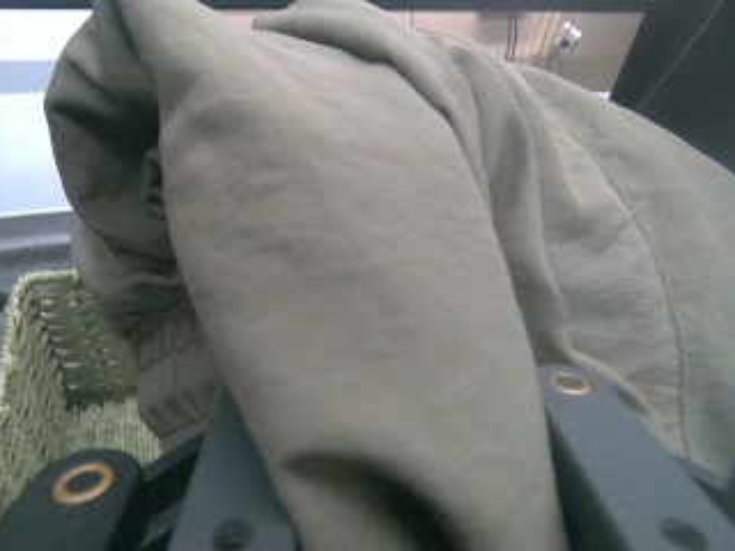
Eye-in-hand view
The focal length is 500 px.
larger camera distance point (320,157) or point (644,28): point (644,28)
3D dist point (320,157) to point (596,79) (mm): 1878
closer to camera (point (221,102) vs point (596,79)): point (221,102)
point (423,290) to point (644,28) dist (mm): 1659
point-to-point distance point (221,102)–point (42,437) (mm): 277
relative depth point (42,437) wrt point (423,290) (mm): 198
